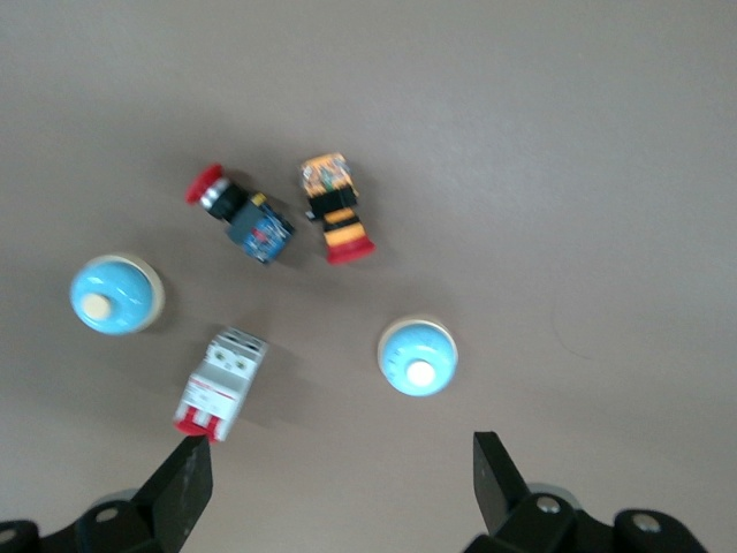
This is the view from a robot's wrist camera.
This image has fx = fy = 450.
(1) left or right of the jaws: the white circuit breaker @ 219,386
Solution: Hmm, left.
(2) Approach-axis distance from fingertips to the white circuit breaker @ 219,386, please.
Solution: Still 15.5 cm.
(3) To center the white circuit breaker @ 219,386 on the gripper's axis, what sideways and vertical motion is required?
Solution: Shift 9.7 cm left and 3.7 cm down.
